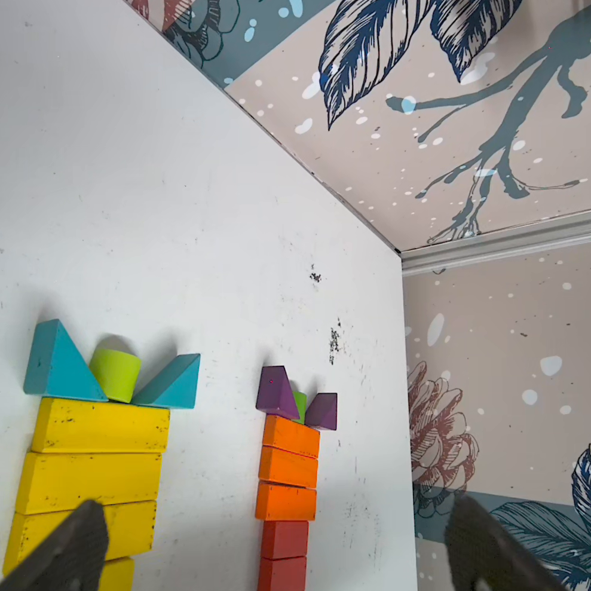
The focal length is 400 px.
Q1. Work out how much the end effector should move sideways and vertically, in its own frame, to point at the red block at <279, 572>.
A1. right 0.5 cm, down 31.3 cm

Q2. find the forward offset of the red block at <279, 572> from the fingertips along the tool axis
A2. 16.5 cm

